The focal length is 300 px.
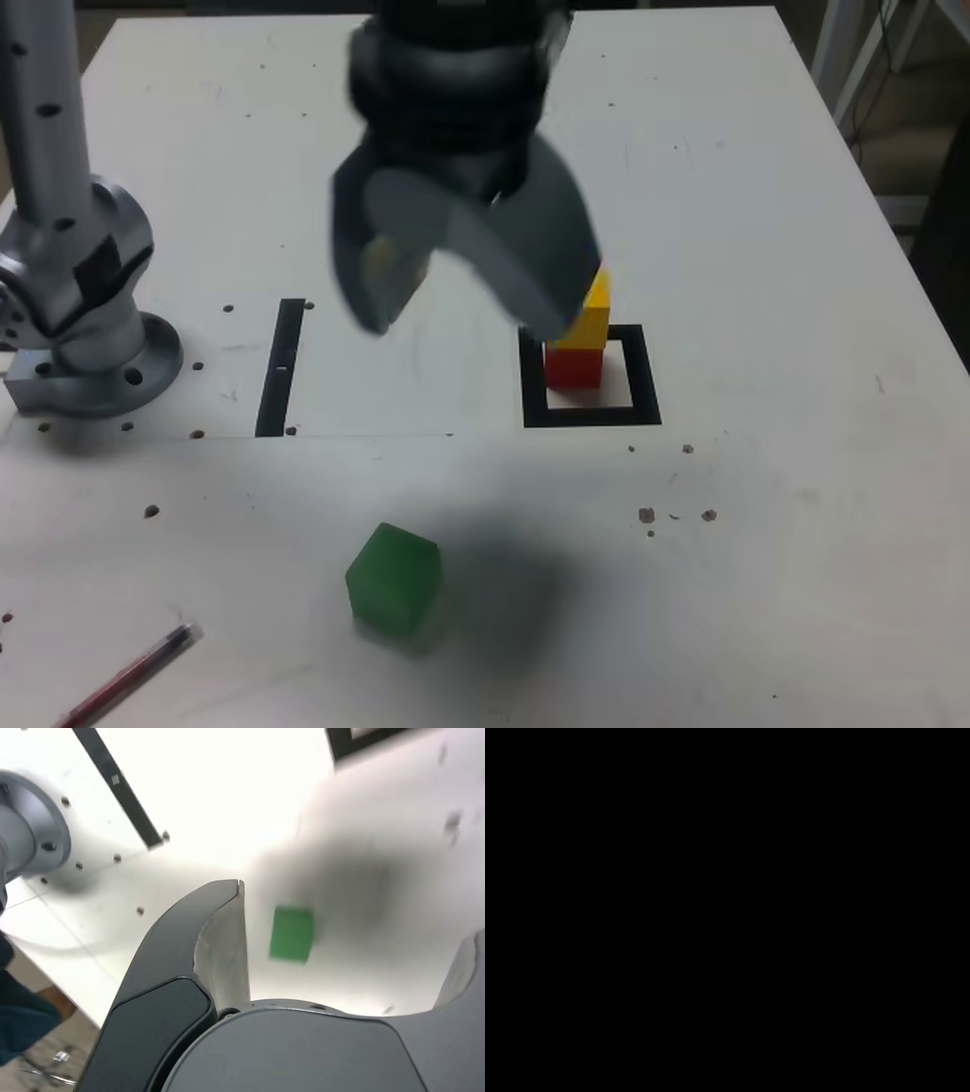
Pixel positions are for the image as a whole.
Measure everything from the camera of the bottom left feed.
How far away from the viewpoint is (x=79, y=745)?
10.03 inches

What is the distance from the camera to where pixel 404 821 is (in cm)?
24.5

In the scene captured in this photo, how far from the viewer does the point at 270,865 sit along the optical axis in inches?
11.32

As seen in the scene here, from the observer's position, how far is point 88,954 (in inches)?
16.08

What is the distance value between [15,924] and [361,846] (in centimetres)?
44.1

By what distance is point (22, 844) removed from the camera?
0.913 feet

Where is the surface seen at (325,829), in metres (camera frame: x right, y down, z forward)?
(0.075, -0.071, 0.259)

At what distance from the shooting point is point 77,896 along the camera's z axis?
352 mm

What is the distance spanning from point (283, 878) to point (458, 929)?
181 millimetres

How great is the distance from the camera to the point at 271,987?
382 mm

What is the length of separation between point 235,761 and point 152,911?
0.620 ft

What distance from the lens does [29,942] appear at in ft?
1.358

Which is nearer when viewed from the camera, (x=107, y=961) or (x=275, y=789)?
(x=275, y=789)

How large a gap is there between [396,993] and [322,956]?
0.103 metres

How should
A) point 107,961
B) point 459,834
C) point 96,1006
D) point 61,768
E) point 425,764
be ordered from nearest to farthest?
1. point 425,764
2. point 459,834
3. point 61,768
4. point 107,961
5. point 96,1006

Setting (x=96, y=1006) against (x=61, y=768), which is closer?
(x=61, y=768)

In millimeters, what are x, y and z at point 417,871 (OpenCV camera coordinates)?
(160, -35, 266)

